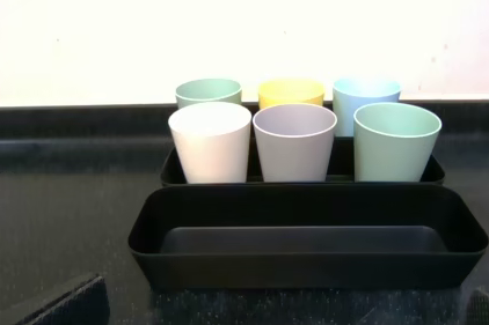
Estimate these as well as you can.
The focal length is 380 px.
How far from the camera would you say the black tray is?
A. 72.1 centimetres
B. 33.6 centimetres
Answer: B.
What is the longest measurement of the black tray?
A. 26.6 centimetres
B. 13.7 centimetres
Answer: A.
